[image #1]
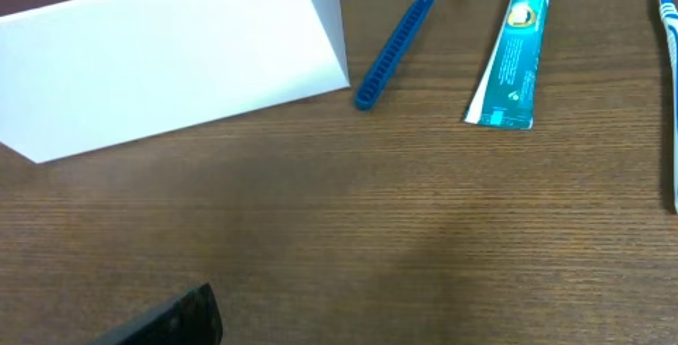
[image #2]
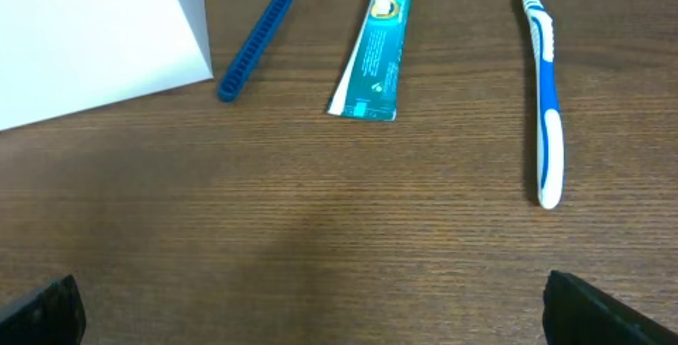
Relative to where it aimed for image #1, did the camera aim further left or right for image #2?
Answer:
Right.
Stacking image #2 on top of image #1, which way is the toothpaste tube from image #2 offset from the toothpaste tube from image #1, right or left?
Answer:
Left.
